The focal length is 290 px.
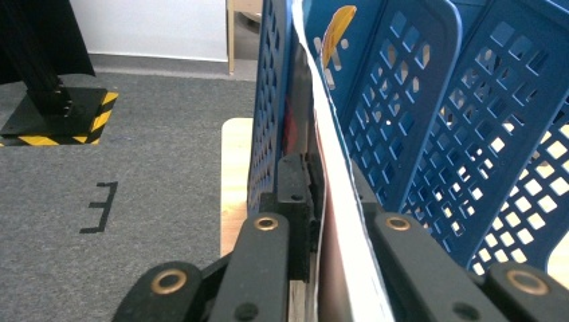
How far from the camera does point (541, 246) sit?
0.258m

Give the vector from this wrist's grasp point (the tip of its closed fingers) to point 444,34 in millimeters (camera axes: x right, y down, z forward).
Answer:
(71, -71, 32)

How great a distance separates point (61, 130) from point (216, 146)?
608 mm

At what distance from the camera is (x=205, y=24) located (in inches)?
54.50

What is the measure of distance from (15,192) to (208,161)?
0.639 m

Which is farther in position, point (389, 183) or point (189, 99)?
point (189, 99)

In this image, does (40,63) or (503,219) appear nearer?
(503,219)

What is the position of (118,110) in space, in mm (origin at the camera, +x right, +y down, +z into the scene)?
(-735, -223, 1281)

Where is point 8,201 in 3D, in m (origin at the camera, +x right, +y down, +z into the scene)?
(-0.902, 0.133, 0.945)

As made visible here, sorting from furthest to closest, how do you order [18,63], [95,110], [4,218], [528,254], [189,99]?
1. [189,99]
2. [95,110]
3. [18,63]
4. [4,218]
5. [528,254]

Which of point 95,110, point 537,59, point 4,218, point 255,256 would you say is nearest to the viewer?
point 255,256

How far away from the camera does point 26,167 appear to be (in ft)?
3.401

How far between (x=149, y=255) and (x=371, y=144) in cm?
87.9

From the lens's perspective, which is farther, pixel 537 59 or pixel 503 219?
pixel 503 219

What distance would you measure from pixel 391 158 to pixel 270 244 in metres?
0.153

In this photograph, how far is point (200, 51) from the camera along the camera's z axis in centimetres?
148.4

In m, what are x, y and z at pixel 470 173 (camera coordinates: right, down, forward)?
(0.151, 0.010, 0.236)

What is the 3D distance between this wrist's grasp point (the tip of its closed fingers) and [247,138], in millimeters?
336

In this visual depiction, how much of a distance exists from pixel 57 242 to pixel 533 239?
112.7 cm

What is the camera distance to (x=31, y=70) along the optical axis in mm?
1032

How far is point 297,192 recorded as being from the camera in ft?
0.277

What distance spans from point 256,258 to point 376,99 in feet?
0.598

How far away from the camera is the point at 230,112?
138.0 cm

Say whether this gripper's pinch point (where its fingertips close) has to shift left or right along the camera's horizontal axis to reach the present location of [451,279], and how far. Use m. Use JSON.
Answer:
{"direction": "right", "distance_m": 0.022}

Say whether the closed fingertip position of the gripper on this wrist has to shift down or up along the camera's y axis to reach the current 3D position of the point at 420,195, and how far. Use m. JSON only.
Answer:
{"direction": "down", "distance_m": 0.027}

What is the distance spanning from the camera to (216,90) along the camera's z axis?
1471 millimetres

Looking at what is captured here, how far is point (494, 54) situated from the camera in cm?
21.5
